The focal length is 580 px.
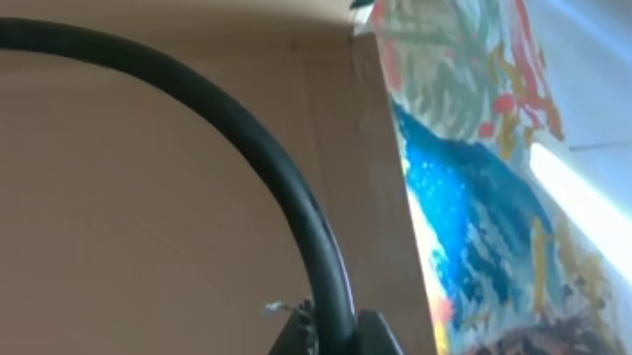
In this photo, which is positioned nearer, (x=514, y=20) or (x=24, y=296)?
(x=24, y=296)

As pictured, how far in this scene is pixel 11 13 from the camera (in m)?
0.756

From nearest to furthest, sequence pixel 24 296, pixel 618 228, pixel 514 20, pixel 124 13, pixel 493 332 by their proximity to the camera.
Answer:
pixel 124 13
pixel 24 296
pixel 618 228
pixel 493 332
pixel 514 20

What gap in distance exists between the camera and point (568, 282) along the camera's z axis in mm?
2357

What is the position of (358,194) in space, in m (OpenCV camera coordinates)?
(0.071, 0.026, 0.947)

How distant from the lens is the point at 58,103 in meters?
0.934

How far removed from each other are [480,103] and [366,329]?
249.3 cm

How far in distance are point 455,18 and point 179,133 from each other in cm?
188.2

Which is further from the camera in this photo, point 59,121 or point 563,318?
point 563,318

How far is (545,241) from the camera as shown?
2.376m

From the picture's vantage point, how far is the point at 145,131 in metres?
0.943

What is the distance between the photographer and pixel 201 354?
902mm

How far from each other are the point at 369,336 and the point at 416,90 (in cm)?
242.3

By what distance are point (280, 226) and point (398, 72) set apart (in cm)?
164.1

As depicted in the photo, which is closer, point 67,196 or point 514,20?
point 67,196

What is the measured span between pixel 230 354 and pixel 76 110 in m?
0.452

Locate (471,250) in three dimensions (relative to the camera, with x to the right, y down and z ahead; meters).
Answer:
(0.630, 0.289, 2.345)

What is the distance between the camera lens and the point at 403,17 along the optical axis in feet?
8.153

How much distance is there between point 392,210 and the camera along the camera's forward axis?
0.944 metres

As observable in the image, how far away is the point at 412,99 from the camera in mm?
2428

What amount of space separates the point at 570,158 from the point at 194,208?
1.801 metres

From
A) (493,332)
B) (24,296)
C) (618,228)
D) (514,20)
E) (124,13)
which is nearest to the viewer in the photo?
(124,13)

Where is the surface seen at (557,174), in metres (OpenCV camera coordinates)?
(0.911, -0.011, 2.149)
